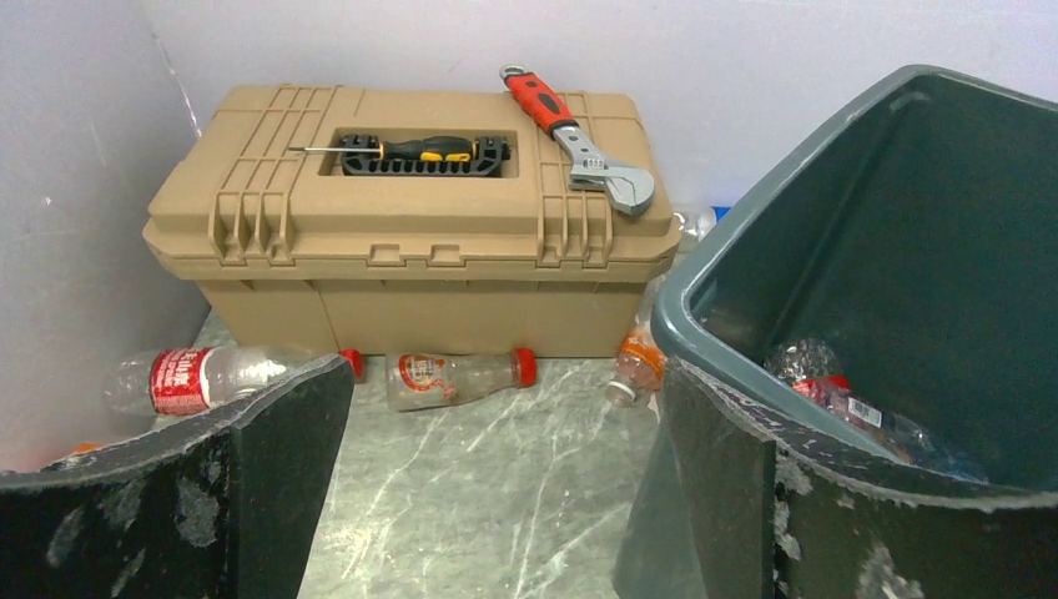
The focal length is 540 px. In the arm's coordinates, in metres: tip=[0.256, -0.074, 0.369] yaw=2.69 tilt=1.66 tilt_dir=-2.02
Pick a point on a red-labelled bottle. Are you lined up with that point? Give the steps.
Red-labelled bottle: at (431, 381)
Where the gripper would land if lowered vertically: (493, 557)
Error right in the image ≈ -0.066 m
Error up in the image ≈ 0.209 m
Image right, in the arm's axes = (cos(yaw), sin(yaw)) = (cos(2.69), sin(2.69)) = (-0.900, 0.436)
Image up, in the arm's axes = (-sin(yaw), cos(yaw)) = (-0.436, -0.900)
Move = error right × image right + error up × image up = -0.066 × (-0.900, 0.436) + 0.209 × (-0.436, -0.900) = (-0.032, -0.217) m
New position = tip + move = (0.256, -0.074) + (-0.032, -0.217) = (0.224, -0.291) m
Distance to move = √((-0.032)² + (-0.217)²) = 0.219 m
Lined up (within 0.02 m)? 0.219 ≥ 0.02, so no
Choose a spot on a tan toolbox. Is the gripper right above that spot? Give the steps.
Tan toolbox: at (461, 265)
Where the gripper would land if lowered vertically: (493, 557)
Error right in the image ≈ -0.039 m
Error up in the image ≈ 0.240 m
Image right, in the arm's axes = (cos(yaw), sin(yaw)) = (cos(2.69), sin(2.69)) = (-0.900, 0.436)
Image up, in the arm's axes = (-sin(yaw), cos(yaw)) = (-0.436, -0.900)
Move = error right × image right + error up × image up = -0.039 × (-0.900, 0.436) + 0.240 × (-0.436, -0.900) = (-0.070, -0.233) m
New position = tip + move = (0.256, -0.074) + (-0.070, -0.233) = (0.186, -0.307) m
Distance to move = √((-0.070)² + (-0.233)²) = 0.243 m
Lined up (within 0.02 m)? 0.243 ≥ 0.02, so no
